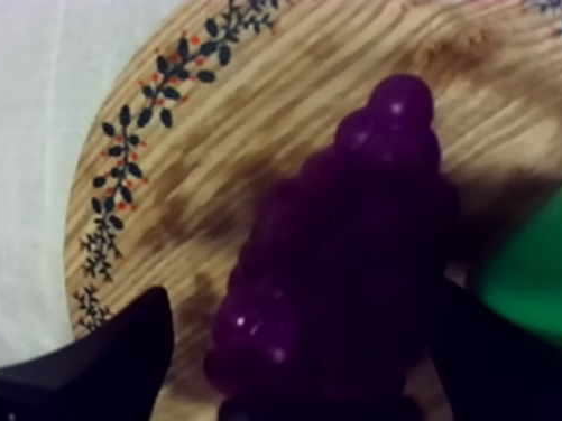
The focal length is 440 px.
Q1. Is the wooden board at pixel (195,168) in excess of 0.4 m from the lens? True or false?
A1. false

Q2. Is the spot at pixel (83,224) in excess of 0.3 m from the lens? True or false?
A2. false

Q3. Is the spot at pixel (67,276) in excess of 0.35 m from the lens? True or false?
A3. false

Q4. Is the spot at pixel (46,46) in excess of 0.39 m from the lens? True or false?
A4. false

